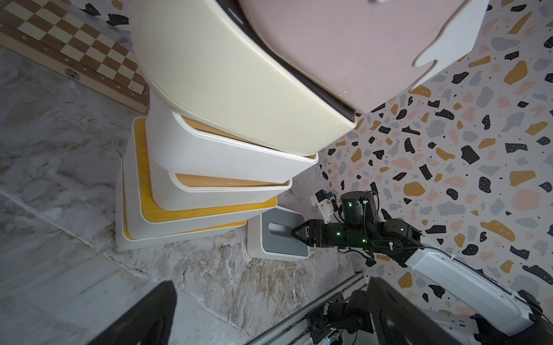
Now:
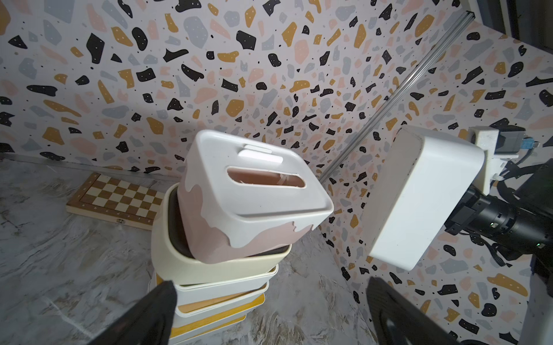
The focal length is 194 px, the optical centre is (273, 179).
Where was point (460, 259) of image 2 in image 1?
[460, 203]
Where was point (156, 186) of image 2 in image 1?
[128, 46]
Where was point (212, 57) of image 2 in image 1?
out of view
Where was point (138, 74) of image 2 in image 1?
out of view
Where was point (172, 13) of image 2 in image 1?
out of view
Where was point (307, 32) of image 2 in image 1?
out of view
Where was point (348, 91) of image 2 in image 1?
out of view
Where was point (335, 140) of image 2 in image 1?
hidden
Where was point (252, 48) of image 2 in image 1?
out of view
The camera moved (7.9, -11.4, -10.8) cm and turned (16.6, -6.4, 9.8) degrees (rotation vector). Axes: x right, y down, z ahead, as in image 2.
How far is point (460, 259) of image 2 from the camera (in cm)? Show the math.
In image 1: (460, 203)
Lens distortion: small
Without the rotation = (460, 203) rotated by (-16.6, 6.4, -9.8) degrees = (528, 229)
Disparity in x = 528 - 460 = 68 px
Pixels from centre = 528 - 273 = 255 px
Depth = (focal length * move right - pixels from centre * move ahead) / disparity = (194 * 7.9 - 255 * (-10.8)) / 68 = (1532.6 - (-2754)) / 68 = 4286.6 / 68 = 63.0 cm
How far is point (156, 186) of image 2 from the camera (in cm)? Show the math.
In image 1: (128, 46)
Lens distortion: small, but non-square pixels can throw off triangulation
Estimated depth ~ 67.6 cm
